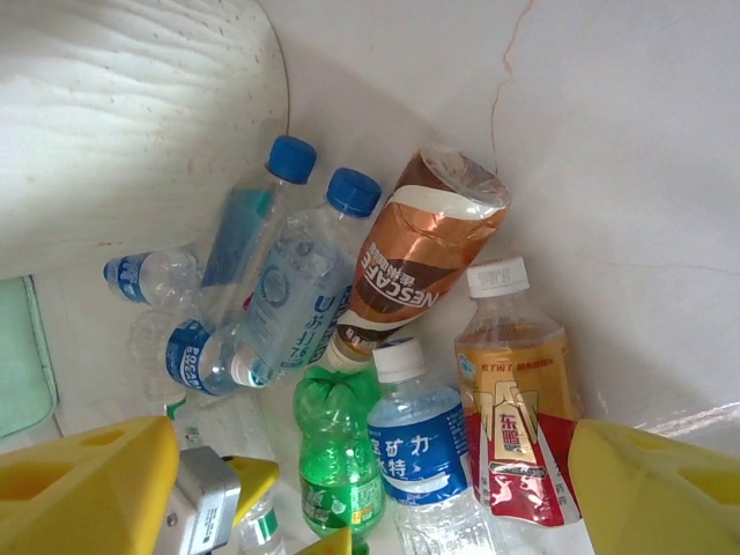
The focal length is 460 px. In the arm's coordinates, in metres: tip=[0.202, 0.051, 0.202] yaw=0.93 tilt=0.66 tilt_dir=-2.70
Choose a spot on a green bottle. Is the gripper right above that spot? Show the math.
Green bottle: pixel (342, 494)
Spot straight below the gripper: (570, 289)
Error right in the picture ≈ -0.121 m
Error up in the picture ≈ -0.145 m
Picture right, in the arm's axes = (cos(yaw), sin(yaw)) = (cos(0.93), sin(0.93)) = (0.598, 0.802)
Picture up, in the arm's axes = (-sin(yaw), cos(yaw)) = (-0.802, 0.598)
Move = error right * picture right + error up * picture up = -0.121 * (0.598, 0.802) + (-0.145) * (-0.802, 0.598) = (0.044, -0.184) m
Goal = tip + move = (0.202, 0.051) + (0.044, -0.184) = (0.246, -0.133) m
Distance to move = sqrt(0.044^2 + (-0.184)^2) = 0.189 m
Lined up (within 0.02 m)? 0.189 >= 0.02, so no
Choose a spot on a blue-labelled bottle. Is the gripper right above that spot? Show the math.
Blue-labelled bottle: pixel (252, 219)
Spot straight below the gripper: (570, 289)
Error right in the picture ≈ -0.197 m
Error up in the picture ≈ 0.034 m
Picture right, in the arm's axes = (cos(yaw), sin(yaw)) = (cos(0.93), sin(0.93)) = (0.598, 0.802)
Picture up, in the arm's axes = (-sin(yaw), cos(yaw)) = (-0.802, 0.598)
Move = error right * picture right + error up * picture up = -0.197 * (0.598, 0.802) + 0.034 * (-0.802, 0.598) = (-0.145, -0.138) m
Goal = tip + move = (0.202, 0.051) + (-0.145, -0.138) = (0.057, -0.087) m
Distance to move = sqrt((-0.145)^2 + (-0.138)^2) = 0.200 m
Lined up (within 0.02 m)? 0.200 >= 0.02, so no
